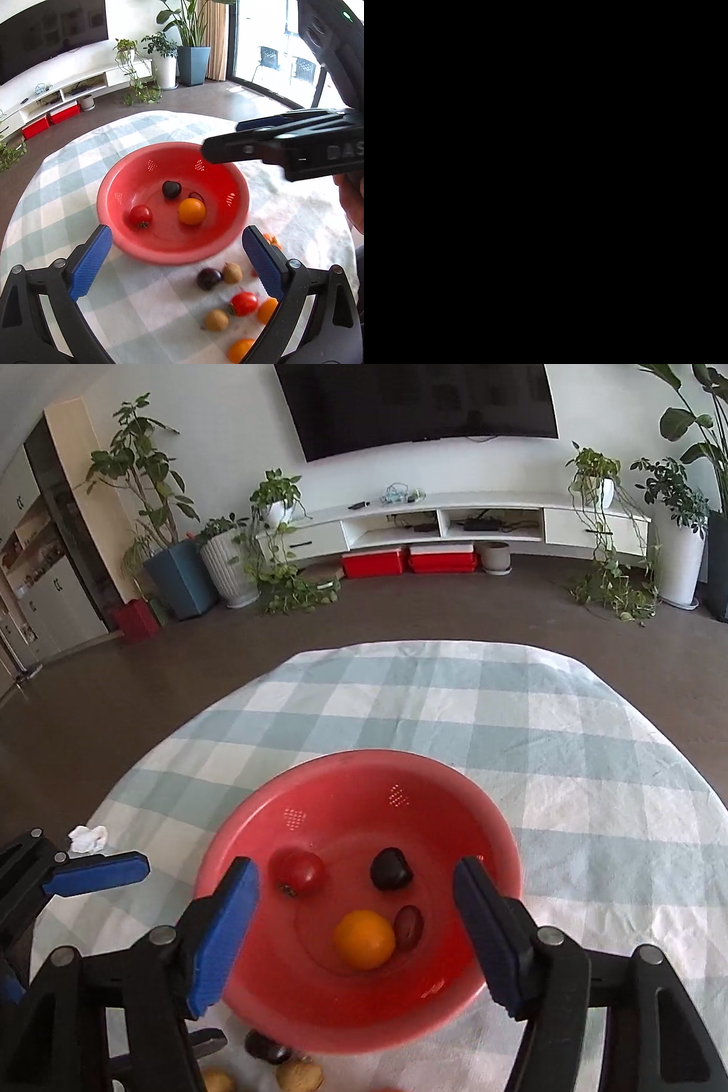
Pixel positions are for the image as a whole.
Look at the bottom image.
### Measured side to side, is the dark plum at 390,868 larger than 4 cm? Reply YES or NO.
NO.

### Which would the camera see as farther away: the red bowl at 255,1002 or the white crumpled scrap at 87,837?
The white crumpled scrap is the more distant one.

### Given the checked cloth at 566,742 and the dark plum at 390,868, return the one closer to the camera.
The dark plum is the nearer one.

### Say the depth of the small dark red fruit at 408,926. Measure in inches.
I'd say 8.4 in.

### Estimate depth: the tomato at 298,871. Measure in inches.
The depth is 9.7 in.

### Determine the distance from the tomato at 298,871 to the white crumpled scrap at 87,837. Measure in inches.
Approximately 10.5 in.

